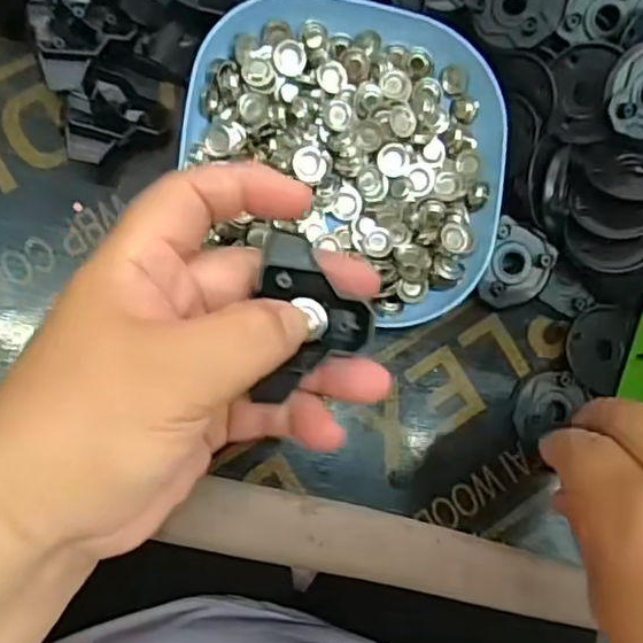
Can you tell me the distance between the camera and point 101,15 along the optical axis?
0.300 meters

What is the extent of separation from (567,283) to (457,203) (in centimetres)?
6.9

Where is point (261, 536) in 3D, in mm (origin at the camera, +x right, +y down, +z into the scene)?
(-27, 95, 292)

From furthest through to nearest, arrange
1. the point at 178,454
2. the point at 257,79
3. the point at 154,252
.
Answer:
1. the point at 257,79
2. the point at 154,252
3. the point at 178,454

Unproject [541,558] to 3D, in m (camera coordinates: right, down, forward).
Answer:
(0.102, 0.111, 0.308)

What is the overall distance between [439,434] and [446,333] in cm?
4.8

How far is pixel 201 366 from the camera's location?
0.198m

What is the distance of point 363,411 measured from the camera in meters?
0.315

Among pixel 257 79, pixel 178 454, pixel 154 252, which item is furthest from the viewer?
pixel 257 79

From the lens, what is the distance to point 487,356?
0.329m

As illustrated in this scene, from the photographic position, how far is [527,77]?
32.0cm

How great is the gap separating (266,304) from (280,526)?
0.119m

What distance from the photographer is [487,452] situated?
12.66 inches

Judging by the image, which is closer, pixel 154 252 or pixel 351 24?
pixel 154 252

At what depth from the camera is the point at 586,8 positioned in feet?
1.050

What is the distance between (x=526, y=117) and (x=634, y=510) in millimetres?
188

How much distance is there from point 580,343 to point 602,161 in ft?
0.283

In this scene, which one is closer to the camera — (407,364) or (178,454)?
(178,454)

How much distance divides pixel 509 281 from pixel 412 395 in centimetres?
7.1

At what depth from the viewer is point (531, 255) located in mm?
324

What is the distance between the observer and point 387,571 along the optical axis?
295mm

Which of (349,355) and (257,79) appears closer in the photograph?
(349,355)

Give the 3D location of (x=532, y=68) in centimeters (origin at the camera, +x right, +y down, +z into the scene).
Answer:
(9.7, -11.5, 32.0)
